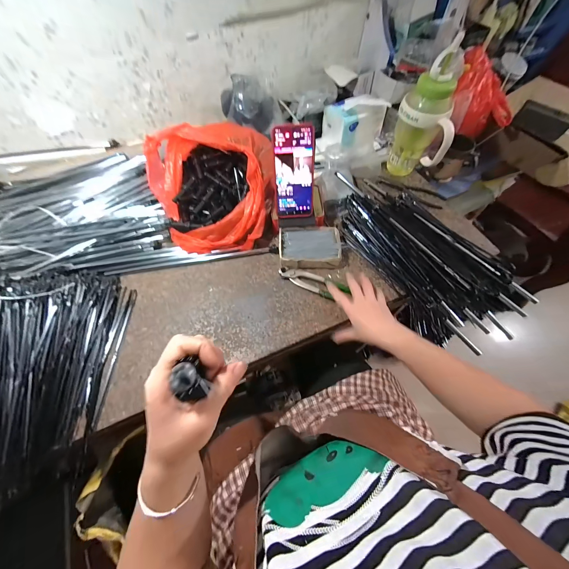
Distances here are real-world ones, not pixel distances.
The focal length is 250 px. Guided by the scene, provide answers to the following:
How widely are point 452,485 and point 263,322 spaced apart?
34.6 centimetres

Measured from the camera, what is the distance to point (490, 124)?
2.263ft

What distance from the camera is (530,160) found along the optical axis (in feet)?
2.480

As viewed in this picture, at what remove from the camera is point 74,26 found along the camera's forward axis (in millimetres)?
468

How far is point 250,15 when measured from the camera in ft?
1.844

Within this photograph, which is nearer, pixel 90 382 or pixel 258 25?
pixel 90 382

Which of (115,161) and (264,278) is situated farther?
(115,161)

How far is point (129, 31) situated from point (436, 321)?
2.752ft

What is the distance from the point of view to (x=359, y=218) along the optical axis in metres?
0.555

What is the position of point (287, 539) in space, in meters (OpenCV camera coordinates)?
(0.002, 0.206, 0.199)

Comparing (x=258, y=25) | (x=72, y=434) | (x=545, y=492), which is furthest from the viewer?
(x=258, y=25)

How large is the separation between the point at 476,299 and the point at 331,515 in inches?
18.37

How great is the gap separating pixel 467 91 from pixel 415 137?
207 millimetres

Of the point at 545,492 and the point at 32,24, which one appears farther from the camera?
the point at 32,24

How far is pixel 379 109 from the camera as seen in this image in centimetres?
65.9

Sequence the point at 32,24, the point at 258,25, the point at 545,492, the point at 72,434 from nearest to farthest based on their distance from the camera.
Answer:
the point at 545,492
the point at 72,434
the point at 32,24
the point at 258,25

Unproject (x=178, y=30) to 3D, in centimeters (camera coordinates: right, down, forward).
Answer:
(-22.7, -54.6, 53.2)

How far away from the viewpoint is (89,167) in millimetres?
642

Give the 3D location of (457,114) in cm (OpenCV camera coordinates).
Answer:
(46.4, -45.7, 66.4)

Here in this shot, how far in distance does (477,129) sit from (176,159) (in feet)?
2.745

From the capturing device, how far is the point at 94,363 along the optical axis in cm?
44.3

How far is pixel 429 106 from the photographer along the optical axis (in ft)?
1.715

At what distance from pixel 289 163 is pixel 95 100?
496mm
